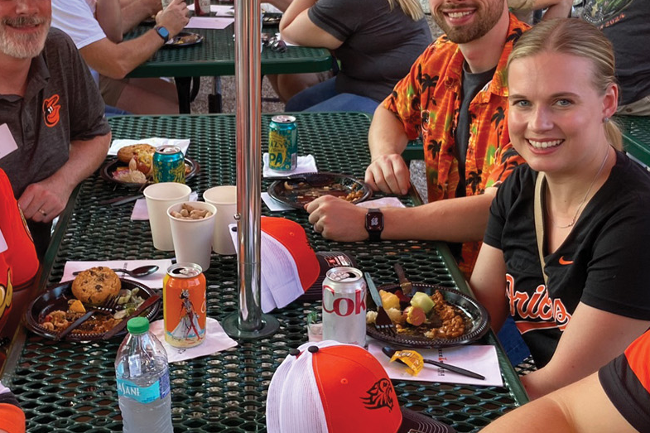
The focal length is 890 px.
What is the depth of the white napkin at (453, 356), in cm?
195.4
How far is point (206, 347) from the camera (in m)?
2.055
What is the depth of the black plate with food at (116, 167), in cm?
306.1
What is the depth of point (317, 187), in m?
2.947
